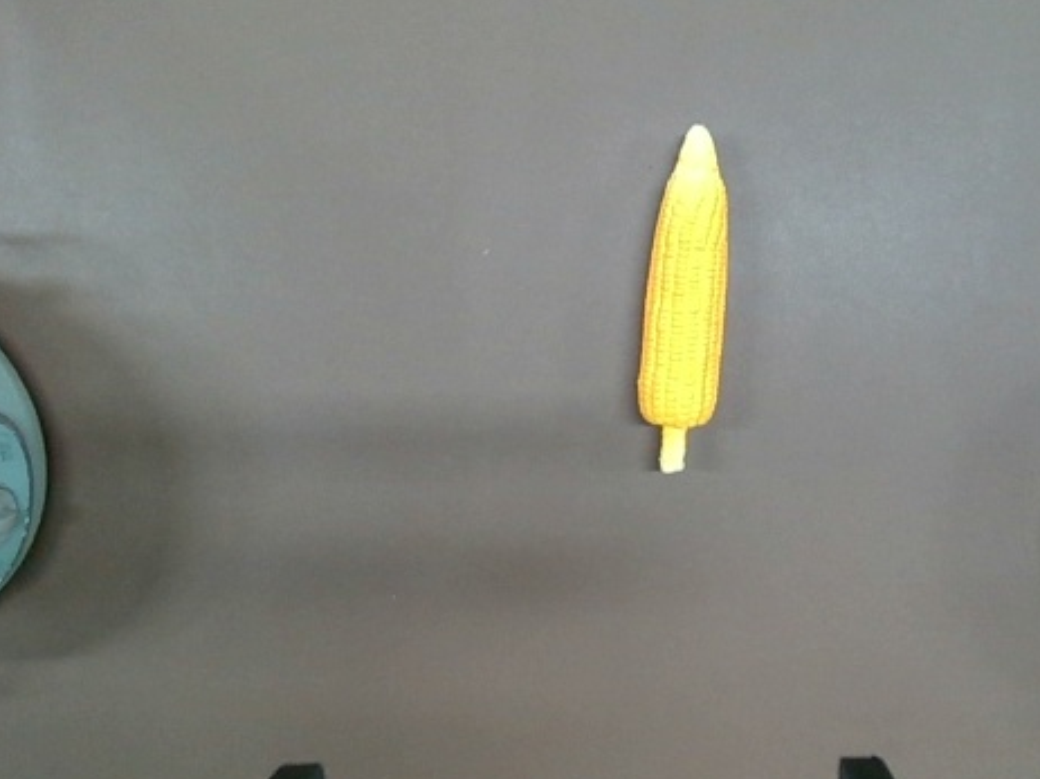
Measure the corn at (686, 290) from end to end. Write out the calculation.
Real span ≈ 21.2 cm
Edge pixels: (670, 473), (702, 126)
Span in pixels = sqrt((702 - 670)^2 + (473 - 126)^2) = 348 px
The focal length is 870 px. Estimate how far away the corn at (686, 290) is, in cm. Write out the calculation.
Depth = focal length * real span / span in pixels = 870 * 21.2 / 348 = 53.0 cm
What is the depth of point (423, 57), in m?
0.54
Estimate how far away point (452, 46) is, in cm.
53.7
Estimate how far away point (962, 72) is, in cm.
53.2
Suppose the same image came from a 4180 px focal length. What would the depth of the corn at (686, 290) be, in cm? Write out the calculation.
Depth = focal length * real span / span in pixels = 4180 * 21.2 / 348 = 254.6 cm
